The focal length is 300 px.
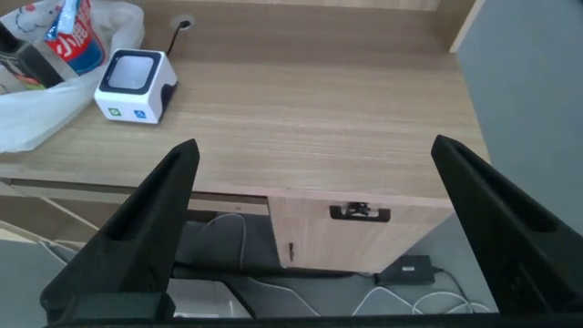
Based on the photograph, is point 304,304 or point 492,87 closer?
point 304,304

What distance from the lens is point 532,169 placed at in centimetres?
128.0

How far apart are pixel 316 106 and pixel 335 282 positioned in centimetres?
73.9

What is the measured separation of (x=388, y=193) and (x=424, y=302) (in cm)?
77.0

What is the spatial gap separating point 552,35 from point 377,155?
80.89 inches

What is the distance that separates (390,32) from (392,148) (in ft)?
0.969

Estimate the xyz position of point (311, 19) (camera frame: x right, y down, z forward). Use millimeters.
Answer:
(43, -310, 640)

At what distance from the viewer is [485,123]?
1.410m

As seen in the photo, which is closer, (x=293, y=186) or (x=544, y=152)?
(x=293, y=186)

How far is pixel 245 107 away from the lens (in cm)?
50.4

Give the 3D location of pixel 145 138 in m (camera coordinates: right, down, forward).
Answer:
(-0.233, -0.038, 0.470)

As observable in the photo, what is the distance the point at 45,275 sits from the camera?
3.341ft

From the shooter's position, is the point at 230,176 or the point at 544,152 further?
the point at 544,152

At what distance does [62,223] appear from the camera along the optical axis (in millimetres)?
1009

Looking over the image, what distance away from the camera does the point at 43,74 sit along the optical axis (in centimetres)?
49.9

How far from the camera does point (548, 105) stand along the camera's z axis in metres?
1.469

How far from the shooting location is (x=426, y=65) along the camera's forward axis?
0.561 metres
